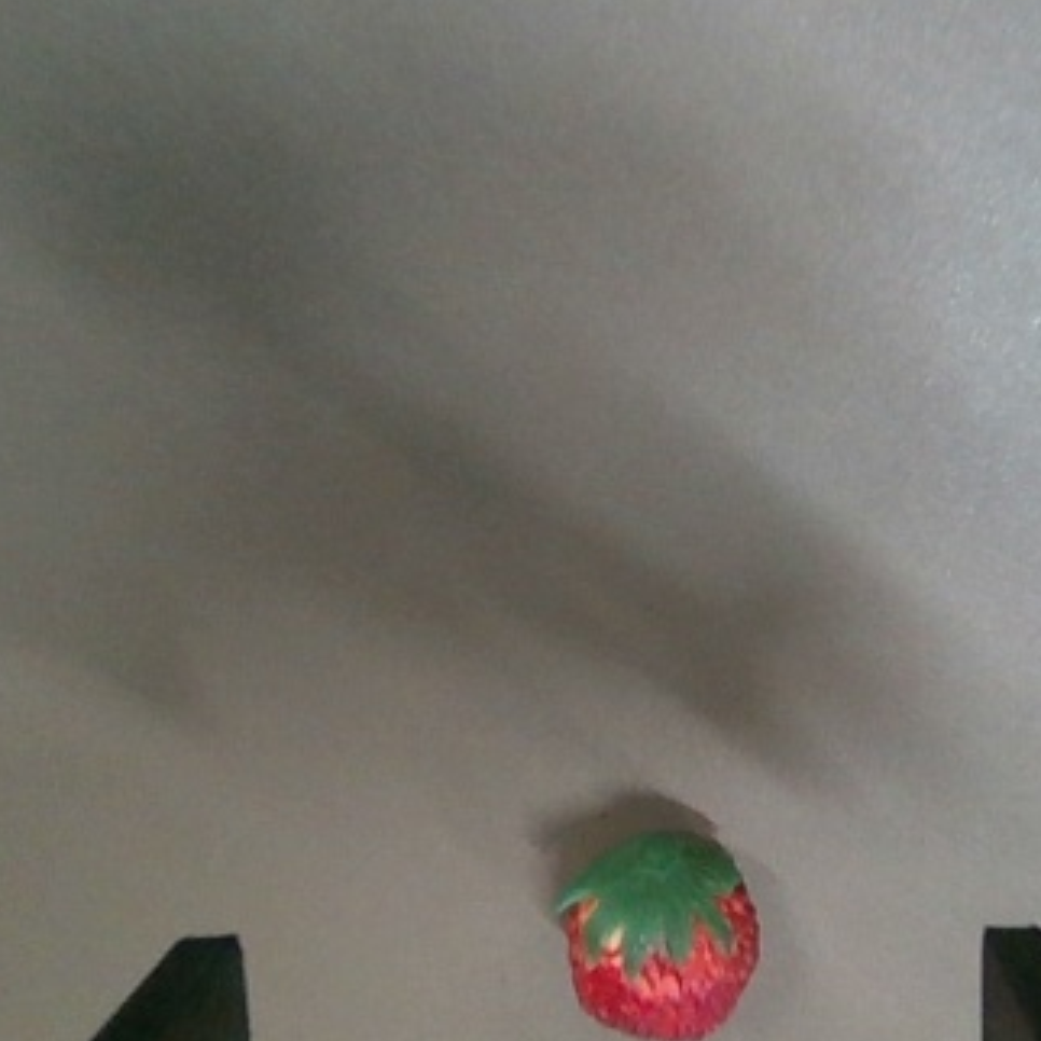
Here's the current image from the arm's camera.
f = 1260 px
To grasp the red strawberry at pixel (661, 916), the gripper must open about 3.0 cm.
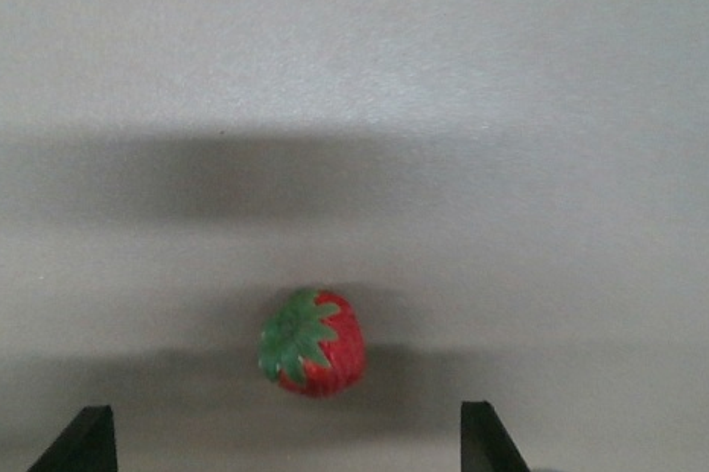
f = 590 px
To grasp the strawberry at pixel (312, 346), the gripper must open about 3.2 cm.
